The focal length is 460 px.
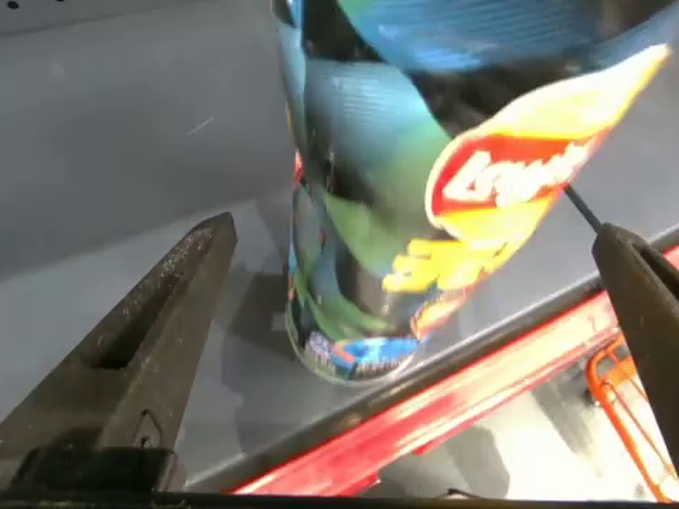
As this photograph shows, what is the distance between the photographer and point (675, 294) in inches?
3.56

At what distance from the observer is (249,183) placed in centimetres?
26.0

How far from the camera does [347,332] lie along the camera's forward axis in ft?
0.489

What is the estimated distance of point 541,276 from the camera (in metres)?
0.251

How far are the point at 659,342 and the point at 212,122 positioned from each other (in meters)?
0.252

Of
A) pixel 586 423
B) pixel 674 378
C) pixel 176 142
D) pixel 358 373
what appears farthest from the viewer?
pixel 586 423

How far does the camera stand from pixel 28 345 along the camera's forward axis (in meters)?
0.211

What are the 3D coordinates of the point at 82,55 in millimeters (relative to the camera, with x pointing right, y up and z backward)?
(-154, 120, -290)

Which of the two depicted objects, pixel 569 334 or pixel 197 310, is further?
pixel 569 334

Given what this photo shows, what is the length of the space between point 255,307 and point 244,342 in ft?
0.059

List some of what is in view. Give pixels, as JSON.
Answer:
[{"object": "chips can", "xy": [378, 241]}]

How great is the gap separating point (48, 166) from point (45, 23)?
0.112 meters

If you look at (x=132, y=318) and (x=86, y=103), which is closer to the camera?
(x=132, y=318)

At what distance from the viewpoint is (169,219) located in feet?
0.804

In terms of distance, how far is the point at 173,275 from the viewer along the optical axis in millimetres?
98

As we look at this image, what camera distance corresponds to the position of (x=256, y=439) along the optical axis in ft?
0.660

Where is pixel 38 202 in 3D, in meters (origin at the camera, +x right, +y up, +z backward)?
(-0.151, 0.026, -0.243)

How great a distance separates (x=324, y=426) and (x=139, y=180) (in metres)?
0.161
